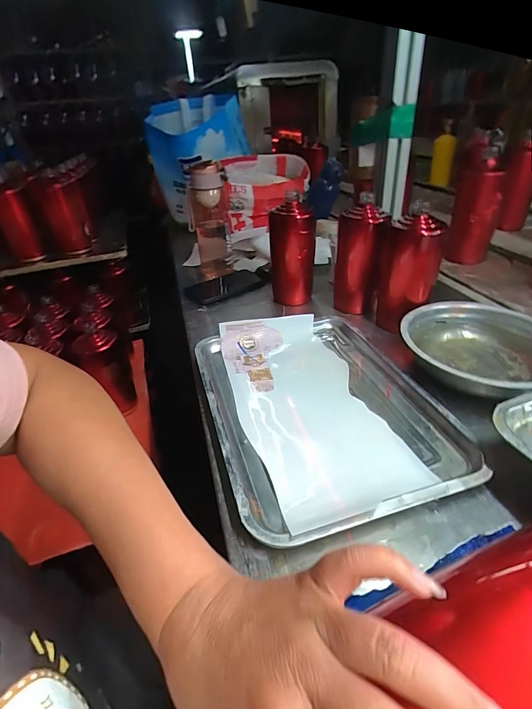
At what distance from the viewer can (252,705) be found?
141mm

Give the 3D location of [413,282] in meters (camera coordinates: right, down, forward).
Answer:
(0.245, -0.119, 0.600)

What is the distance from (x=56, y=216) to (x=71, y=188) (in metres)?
0.087

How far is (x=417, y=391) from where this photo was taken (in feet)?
1.491

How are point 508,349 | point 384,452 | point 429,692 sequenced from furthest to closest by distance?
1. point 508,349
2. point 384,452
3. point 429,692

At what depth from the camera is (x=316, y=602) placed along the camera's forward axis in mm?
170

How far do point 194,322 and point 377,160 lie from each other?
440 millimetres

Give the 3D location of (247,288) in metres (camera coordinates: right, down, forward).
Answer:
(-0.041, -0.141, 0.776)

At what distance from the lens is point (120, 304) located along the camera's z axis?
1000 millimetres

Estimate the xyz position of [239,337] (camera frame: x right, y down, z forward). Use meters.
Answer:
(-0.042, -0.027, 0.565)

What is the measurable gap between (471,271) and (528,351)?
0.319 meters

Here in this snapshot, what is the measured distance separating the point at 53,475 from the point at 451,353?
1.659 ft

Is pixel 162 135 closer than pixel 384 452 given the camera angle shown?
No

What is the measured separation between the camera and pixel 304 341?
570 millimetres

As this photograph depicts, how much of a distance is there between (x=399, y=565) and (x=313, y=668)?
2.22 inches

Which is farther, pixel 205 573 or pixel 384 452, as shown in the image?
pixel 384 452

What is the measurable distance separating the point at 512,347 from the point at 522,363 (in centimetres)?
2.9

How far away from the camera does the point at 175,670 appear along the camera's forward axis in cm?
17.2

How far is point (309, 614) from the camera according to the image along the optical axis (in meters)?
0.166

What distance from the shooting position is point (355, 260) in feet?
2.117

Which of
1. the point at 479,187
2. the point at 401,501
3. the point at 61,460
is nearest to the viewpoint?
the point at 61,460

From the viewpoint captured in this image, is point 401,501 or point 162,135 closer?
point 401,501

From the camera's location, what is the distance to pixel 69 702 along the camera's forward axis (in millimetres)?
188
